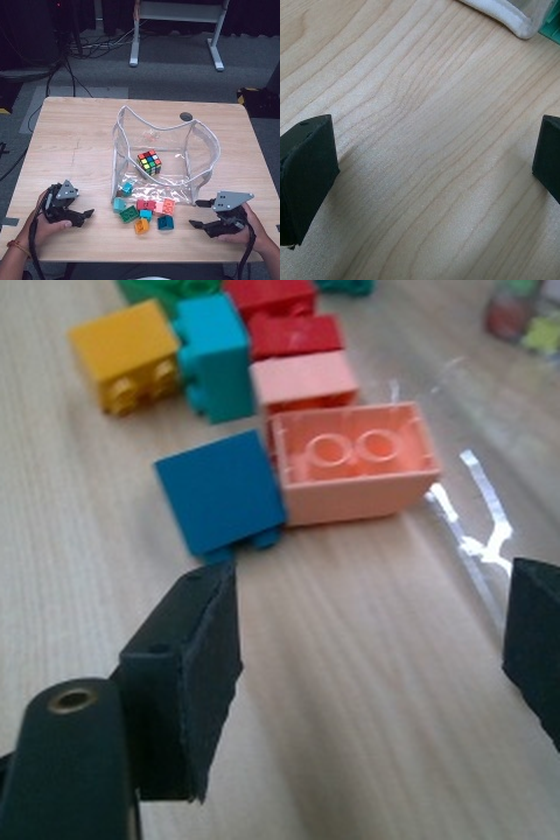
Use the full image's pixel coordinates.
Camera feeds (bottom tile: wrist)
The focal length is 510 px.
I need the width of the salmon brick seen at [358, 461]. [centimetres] It measures about 4 cm.
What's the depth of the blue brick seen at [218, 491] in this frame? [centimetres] About 15 cm from the camera.
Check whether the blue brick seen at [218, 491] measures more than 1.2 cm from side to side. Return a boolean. true
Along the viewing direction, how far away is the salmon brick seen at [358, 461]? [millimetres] 160 mm, roughly.
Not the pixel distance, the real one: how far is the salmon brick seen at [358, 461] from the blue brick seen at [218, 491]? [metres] About 0.04 m.
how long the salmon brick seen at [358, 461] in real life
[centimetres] That's around 5 cm.
